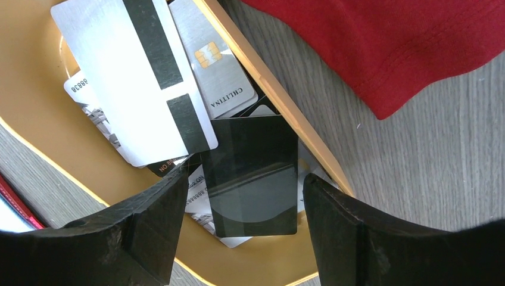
Shifting the VIP credit card seen at (119, 34) which way, left or right in the camera view, would widen the horizontal gap between it and the tucked VIP card seen at (249, 166)?
left
When shrinking the frame from the left edge only, which survives the crop longest, the tucked VIP card seen at (249, 166) or the VIP credit card seen at (119, 34)?
the tucked VIP card
